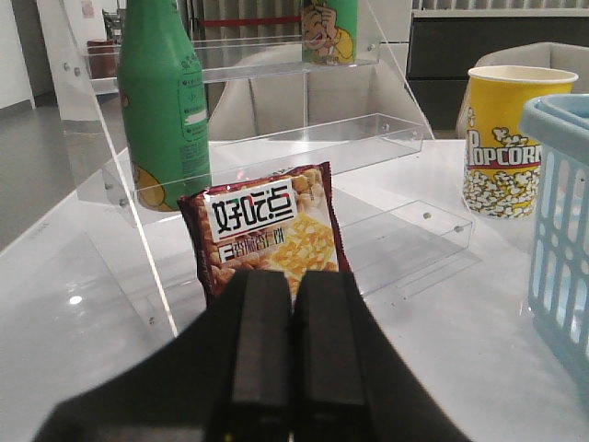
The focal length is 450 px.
The scene depth at the point at column 317, row 410 is 70 millimeters.
Of the point at column 271, row 361 and the point at column 148, row 191, the more distant from the viewpoint is the point at column 148, row 191.
Comparing the point at column 435, row 284 with the point at column 47, row 231, the nearer to the camera is the point at column 435, row 284.
Along the camera's viewing axis, the point at column 380, row 180 is 724 millimeters out.
As far as I can tell, the point at column 539, row 188 is 363 millimeters from the camera.
Between the point at column 380, row 180 and the point at column 317, row 410, the distance is 671 millimeters.
